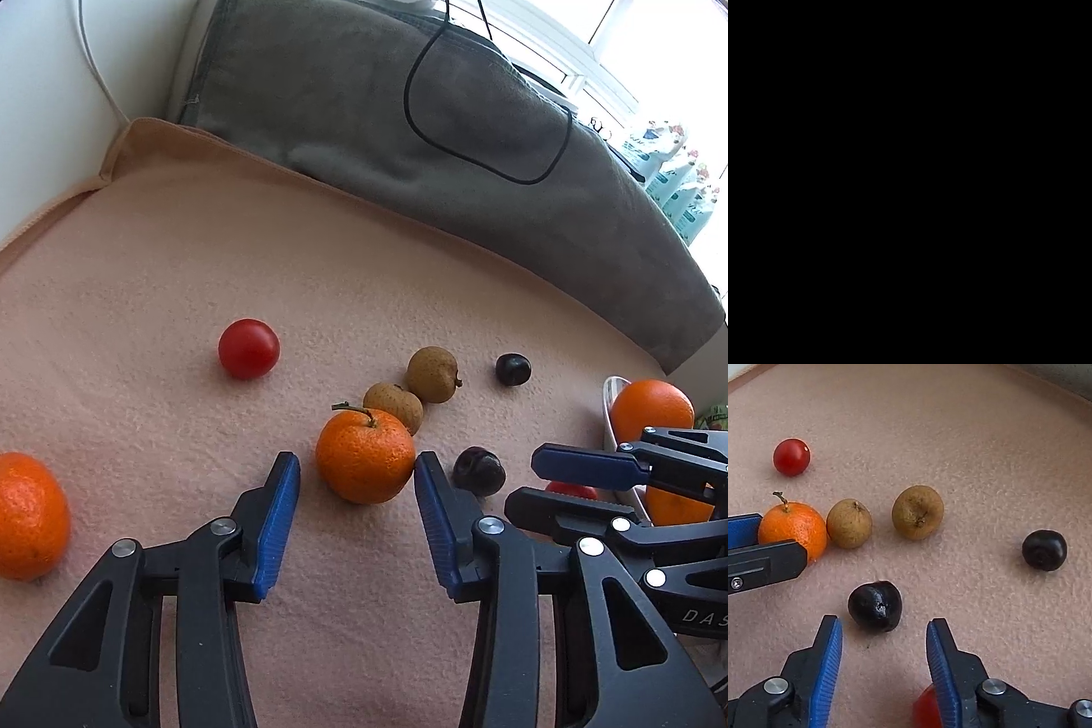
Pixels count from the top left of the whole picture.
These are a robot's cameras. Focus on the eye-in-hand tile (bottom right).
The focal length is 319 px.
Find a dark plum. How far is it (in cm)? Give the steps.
Pixel: (875, 606)
Opposite edges: (849, 613), (902, 602)
Span in pixels = √((902 - 849)² + (613 - 602)²) = 54 px
Physical span ≈ 2.5 cm
Distance = focal length · physical span / span in pixels = 319 · 2.5 / 54 = 14.8 cm
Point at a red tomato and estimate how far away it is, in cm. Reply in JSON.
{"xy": [928, 718], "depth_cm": 10.6}
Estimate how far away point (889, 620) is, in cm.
13.9
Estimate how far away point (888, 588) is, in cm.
14.4
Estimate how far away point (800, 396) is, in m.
0.259
